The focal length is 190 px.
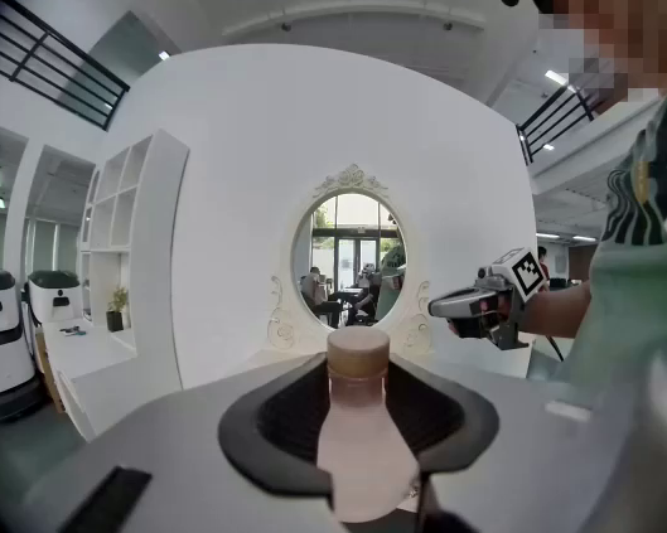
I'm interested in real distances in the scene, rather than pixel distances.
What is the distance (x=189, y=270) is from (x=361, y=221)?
0.909 m

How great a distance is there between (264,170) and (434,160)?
29.76 inches

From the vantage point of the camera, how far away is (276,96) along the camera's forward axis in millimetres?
807

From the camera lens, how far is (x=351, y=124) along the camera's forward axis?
2.357 ft

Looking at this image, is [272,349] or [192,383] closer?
[272,349]

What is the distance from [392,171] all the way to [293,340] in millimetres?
799

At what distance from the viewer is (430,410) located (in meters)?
0.058

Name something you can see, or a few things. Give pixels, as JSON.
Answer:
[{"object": "small bottle", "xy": [359, 437]}]

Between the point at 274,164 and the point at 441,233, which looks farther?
the point at 274,164

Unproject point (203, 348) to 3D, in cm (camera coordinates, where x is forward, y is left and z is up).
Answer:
(87.2, 68.9, -43.2)

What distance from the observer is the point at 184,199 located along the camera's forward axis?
0.915 metres

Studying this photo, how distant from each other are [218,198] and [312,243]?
54.8cm

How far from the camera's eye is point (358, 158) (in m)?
0.712

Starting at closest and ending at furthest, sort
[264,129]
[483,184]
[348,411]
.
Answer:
1. [348,411]
2. [483,184]
3. [264,129]

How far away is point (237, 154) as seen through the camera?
847mm

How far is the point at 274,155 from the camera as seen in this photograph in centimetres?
79.1

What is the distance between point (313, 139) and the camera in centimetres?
75.0

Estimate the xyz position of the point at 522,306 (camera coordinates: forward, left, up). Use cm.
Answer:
(19.7, -27.0, -6.1)
